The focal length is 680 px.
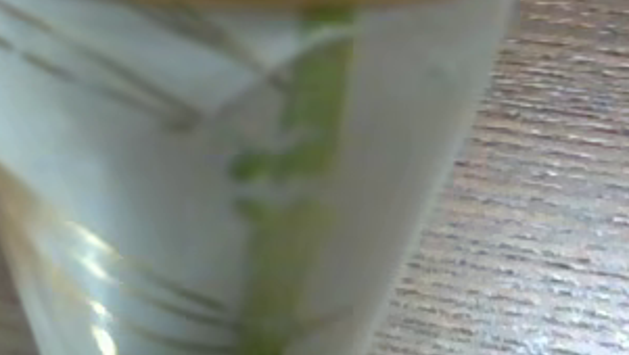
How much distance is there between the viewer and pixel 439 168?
10.2 centimetres

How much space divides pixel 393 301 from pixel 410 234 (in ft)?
0.042

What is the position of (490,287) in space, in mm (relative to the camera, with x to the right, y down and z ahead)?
(26, 16, 112)

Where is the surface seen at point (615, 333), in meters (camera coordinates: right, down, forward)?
(0.044, 0.023, 0.115)

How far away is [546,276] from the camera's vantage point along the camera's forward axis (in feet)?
0.363

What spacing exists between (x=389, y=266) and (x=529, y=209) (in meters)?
0.022

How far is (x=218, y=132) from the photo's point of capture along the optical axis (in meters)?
0.091

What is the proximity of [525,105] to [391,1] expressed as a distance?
0.078 feet

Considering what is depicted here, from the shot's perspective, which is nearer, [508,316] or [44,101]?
[44,101]

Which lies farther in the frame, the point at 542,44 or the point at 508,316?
the point at 508,316

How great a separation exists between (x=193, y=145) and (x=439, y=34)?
3.6 cm

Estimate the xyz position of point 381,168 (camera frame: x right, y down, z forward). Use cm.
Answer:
(0.9, -0.1, 10.0)

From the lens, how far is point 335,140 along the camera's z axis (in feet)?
0.314

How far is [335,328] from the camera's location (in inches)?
4.49

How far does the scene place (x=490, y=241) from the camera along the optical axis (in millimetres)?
108

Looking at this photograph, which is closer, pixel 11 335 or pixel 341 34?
pixel 341 34

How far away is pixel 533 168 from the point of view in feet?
0.336

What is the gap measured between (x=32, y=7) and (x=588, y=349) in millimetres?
99

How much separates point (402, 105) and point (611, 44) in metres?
0.027

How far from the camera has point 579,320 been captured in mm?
114

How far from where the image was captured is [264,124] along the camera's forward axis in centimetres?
9.1
